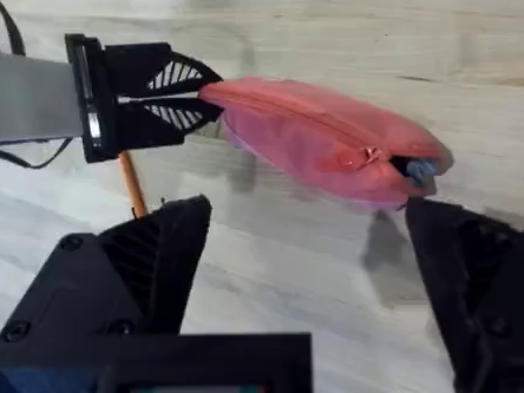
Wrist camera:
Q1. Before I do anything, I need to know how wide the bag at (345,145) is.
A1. Around 8.4 centimeters, I'd say.

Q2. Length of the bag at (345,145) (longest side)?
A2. around 22.2 centimeters

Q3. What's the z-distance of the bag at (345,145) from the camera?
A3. That's 33.3 centimeters.

